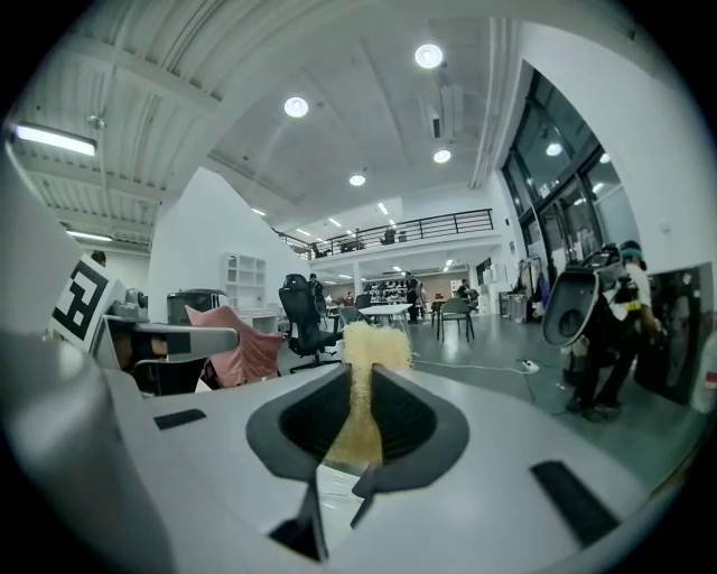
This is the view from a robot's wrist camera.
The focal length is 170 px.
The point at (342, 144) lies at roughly 358.2 centimeters from the camera.
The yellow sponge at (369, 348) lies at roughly 11.6 centimeters from the camera.
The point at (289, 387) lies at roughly 6.5 centimeters from the camera.
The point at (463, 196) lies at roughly 449.6 centimeters from the camera.
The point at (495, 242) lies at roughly 402.3 centimeters from the camera.
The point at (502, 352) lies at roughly 171.1 centimeters from the camera.
